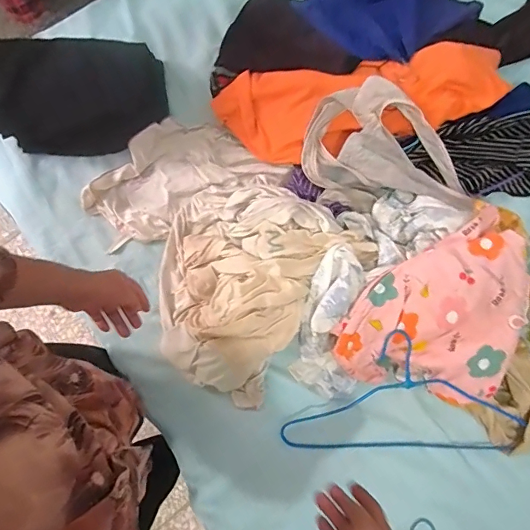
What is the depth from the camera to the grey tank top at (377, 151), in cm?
76.8
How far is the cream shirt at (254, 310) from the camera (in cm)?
73.5
